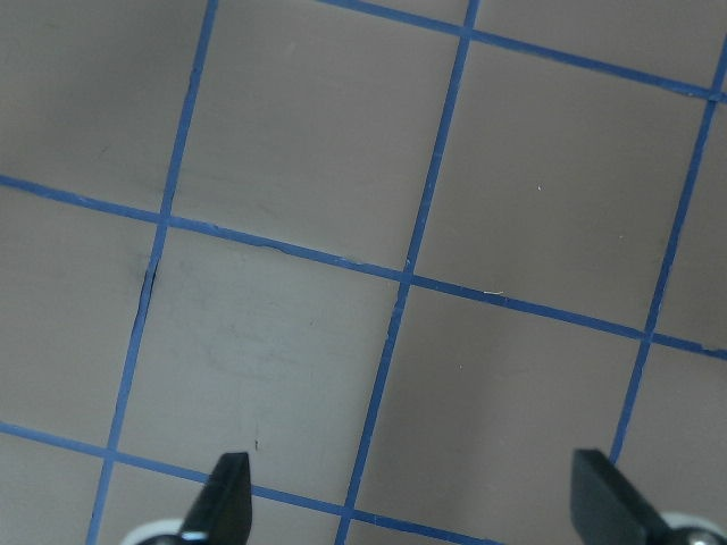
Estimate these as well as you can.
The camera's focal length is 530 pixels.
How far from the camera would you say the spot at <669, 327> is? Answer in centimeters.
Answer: That's 51.0 centimeters.
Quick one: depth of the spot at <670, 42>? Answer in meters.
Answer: 0.497 meters, roughly.
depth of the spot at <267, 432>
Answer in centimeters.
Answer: 51.5 centimeters from the camera.
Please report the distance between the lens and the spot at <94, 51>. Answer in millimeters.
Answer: The spot at <94, 51> sits about 499 millimeters away.
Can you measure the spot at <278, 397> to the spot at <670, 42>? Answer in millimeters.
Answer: 507 millimeters
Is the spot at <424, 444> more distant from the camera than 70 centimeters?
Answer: No.
